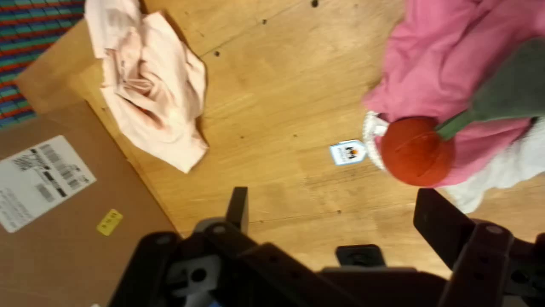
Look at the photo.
Input: How far away from the viewer does the white paper tag near (347, 152) sit?
Output: 44.9 centimeters.
Input: For this image, determine the depth of the spot at pixel (457, 108).
Output: 34.8 centimeters.
Input: From where this photo was taken, how far away is the peach shirt near (157, 90)?
Output: 47.0 centimeters.
Input: Does the spot at pixel (423, 177) lie farther from the camera than the spot at pixel (507, 32)? Reply YES or NO.
Output: YES.
Input: From where this photo was taken, how far away is the spot at pixel (255, 253)?
Output: 9.3 centimeters.
Input: Please identify which of the spot at pixel (496, 163) and the spot at pixel (214, 175) is nearest the camera.
Output: The spot at pixel (496, 163).
Input: how far is it the peach shirt near (157, 90) to the white paper tag near (347, 152)
Output: 29.7 centimeters.
Input: How far is the spot at pixel (450, 289) from me, looking through this camera?
Output: 7.6 centimeters.
